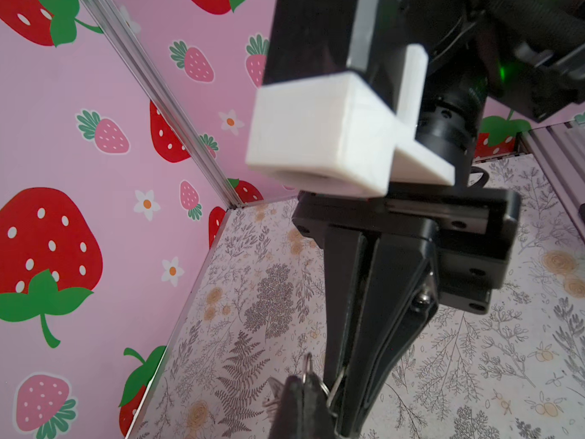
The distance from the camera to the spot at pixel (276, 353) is 478 mm.
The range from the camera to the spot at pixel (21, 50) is 460 mm.
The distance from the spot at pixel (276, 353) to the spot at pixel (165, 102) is 569 mm.
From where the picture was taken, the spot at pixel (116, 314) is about 529 mm away.
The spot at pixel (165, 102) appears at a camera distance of 674 mm.
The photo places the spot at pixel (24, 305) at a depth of 417 mm.
